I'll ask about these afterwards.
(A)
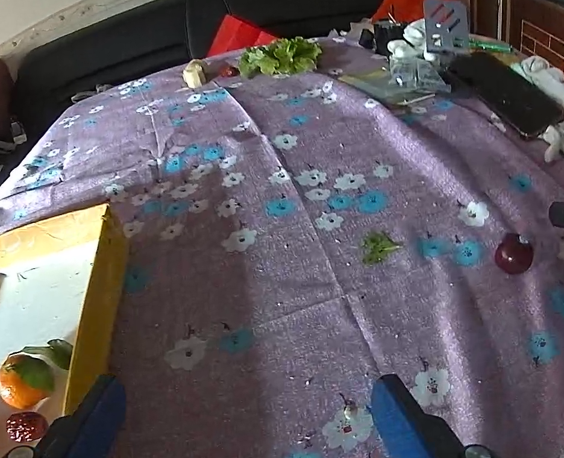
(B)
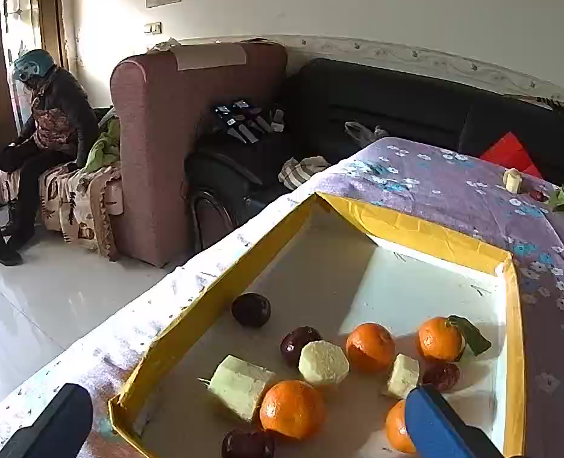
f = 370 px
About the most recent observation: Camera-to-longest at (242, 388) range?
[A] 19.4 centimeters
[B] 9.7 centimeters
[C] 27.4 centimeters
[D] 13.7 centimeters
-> [A] 19.4 centimeters
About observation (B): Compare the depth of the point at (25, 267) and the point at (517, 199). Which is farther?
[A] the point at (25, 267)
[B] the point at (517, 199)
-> [A] the point at (25, 267)
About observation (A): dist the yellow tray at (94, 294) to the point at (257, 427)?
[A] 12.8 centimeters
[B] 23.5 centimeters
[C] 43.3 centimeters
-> [A] 12.8 centimeters
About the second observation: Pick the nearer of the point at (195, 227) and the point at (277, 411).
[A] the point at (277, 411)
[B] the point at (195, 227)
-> [A] the point at (277, 411)
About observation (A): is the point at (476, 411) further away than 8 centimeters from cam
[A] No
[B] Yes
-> [B] Yes
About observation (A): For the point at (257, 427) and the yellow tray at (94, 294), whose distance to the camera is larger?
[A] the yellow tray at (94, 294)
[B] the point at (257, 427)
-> [A] the yellow tray at (94, 294)
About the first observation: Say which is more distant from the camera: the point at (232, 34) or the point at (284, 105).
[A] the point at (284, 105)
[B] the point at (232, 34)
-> [B] the point at (232, 34)
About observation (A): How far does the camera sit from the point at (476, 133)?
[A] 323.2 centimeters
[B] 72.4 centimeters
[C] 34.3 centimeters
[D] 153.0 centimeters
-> [C] 34.3 centimeters
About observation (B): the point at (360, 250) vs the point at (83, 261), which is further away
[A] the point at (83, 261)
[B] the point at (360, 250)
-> [A] the point at (83, 261)
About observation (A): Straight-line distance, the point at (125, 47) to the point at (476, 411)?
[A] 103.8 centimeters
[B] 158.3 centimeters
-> [B] 158.3 centimeters
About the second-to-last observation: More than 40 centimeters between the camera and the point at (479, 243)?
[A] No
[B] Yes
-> [A] No
